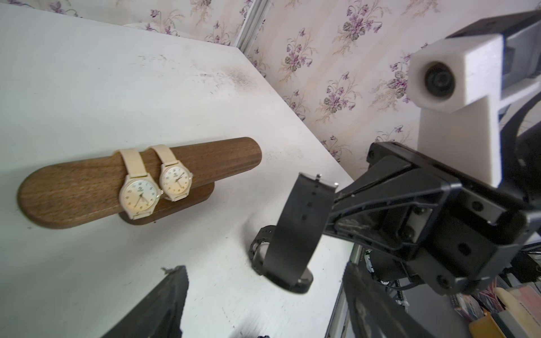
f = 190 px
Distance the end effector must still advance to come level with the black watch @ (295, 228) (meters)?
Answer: 0.013 meters
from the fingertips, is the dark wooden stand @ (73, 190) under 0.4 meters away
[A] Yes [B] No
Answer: A
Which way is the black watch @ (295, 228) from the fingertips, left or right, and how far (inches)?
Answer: right by 0.6 inches
